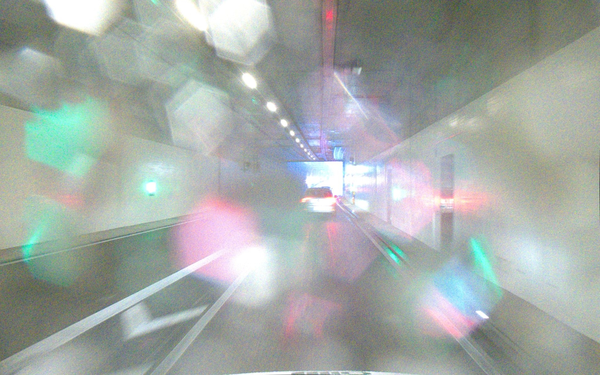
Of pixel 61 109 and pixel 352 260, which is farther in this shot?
pixel 61 109

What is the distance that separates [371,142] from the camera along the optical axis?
29.0 metres

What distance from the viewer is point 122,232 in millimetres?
15298

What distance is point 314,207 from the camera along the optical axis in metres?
22.9

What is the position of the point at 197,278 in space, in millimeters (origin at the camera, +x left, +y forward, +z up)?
(1754, 8227, -1460)

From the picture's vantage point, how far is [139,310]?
6105mm

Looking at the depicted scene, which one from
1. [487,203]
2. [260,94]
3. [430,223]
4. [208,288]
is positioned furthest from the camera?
[260,94]

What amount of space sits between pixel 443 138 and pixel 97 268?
790 centimetres

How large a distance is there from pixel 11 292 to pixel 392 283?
5575 millimetres

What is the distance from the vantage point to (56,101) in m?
13.0

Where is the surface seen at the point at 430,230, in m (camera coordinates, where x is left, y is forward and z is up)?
(-3.34, 13.40, -1.17)

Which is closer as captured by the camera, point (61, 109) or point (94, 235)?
point (61, 109)

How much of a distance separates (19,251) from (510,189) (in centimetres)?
977

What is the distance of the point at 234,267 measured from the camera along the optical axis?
940cm

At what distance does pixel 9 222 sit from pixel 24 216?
47cm

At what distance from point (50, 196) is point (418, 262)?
9166 mm

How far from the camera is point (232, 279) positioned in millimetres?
8211

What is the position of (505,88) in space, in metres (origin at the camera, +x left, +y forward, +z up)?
(-3.07, 7.74, 1.40)

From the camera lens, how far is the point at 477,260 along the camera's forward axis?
360 inches

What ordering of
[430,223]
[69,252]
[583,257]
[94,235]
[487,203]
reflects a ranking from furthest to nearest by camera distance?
[94,235], [430,223], [69,252], [487,203], [583,257]

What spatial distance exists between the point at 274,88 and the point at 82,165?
7.56 meters

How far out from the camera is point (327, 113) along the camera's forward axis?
24.9 metres

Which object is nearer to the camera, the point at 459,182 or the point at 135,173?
the point at 459,182
